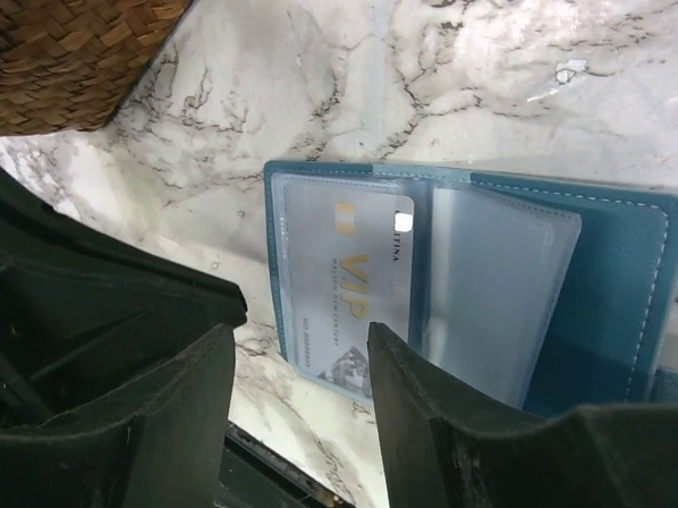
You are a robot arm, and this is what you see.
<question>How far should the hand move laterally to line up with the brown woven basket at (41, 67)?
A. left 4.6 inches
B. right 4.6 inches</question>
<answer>A. left 4.6 inches</answer>
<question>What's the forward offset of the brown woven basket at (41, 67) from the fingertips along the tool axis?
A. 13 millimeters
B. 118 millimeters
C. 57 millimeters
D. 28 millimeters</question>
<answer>B. 118 millimeters</answer>
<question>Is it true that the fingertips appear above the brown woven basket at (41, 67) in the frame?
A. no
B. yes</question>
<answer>A. no</answer>
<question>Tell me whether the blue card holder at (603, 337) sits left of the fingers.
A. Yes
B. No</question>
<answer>B. No</answer>
